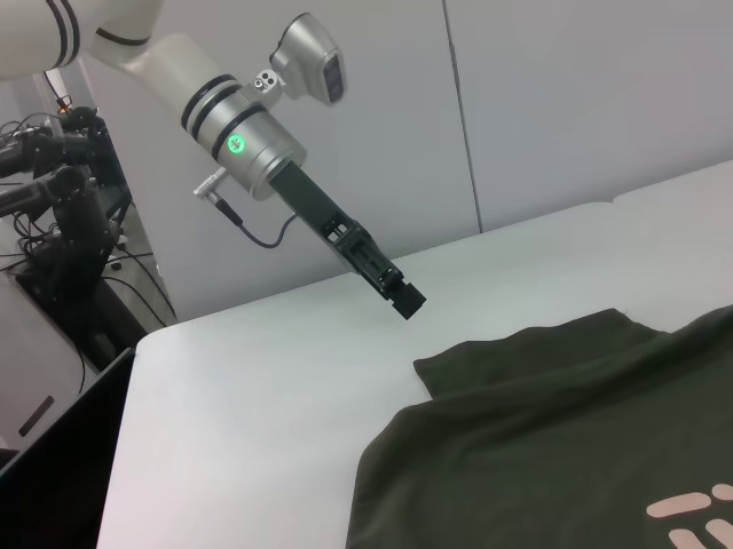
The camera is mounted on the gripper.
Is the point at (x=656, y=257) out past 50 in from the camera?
no
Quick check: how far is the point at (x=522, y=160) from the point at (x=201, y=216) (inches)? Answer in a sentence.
The actual distance between the point at (x=522, y=160) and the point at (x=201, y=216) is close to 16.1 in.
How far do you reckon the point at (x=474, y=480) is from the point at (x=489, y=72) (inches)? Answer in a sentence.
The 3D distance between the point at (x=474, y=480) and the point at (x=489, y=72) comes to 21.7 in.
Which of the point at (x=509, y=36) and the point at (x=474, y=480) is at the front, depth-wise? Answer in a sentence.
Of the point at (x=474, y=480) and the point at (x=509, y=36), the one nearer the lens is the point at (x=474, y=480).
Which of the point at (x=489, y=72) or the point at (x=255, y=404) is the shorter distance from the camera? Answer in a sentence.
Weighing the point at (x=489, y=72) against the point at (x=255, y=404) for camera distance, the nearer is the point at (x=255, y=404).
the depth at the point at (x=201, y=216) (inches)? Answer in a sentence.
The point at (x=201, y=216) sits 32.9 in from the camera.
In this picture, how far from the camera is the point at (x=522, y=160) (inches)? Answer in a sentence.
Seen from the camera, the point at (x=522, y=160) lies at a depth of 34.9 in.
